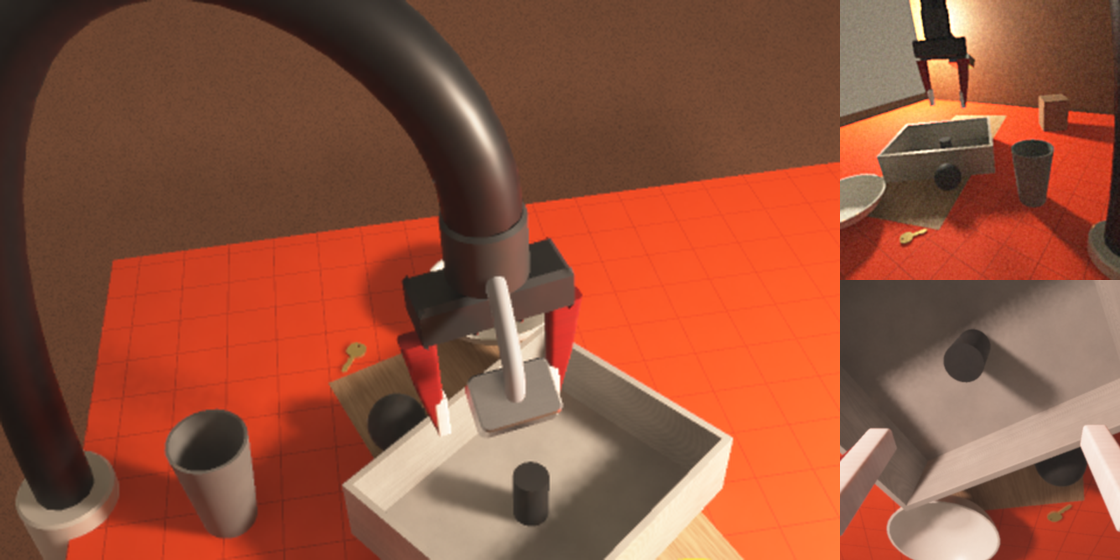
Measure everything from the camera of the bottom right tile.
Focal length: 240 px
tool tip to the key at (1057, 514) (cm) = 29.1
lateral correction for the cylinder at (967, 355) = left
the ball at (1063, 468) vertical displacement from fingertip boresight, wrist camera (cm) = down 10.2
lateral correction for the bowl at (945, 533) (cm) = left 8.9
approach-axis distance from fingertips to the bowl at (945, 533) (cm) = 14.3
TCP to the cylinder at (967, 355) along tool axis (cm) = 9.1
remaining stroke from the jaw tips to the ball at (1063, 468) (cm) = 8.8
